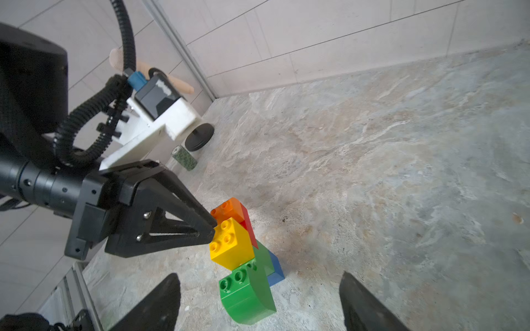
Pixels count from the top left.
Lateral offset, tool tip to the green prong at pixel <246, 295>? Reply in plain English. Laterally, the green prong at pixel <246, 295> lies away from the gripper tips by 1.0 cm to the left.
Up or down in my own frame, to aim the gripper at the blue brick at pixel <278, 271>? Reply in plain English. For pointing at the blue brick at pixel <278, 271>, the required vertical shift in the gripper frame is down.
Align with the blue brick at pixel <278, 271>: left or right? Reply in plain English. The lateral correction needed for the blue brick at pixel <278, 271> is to the right.
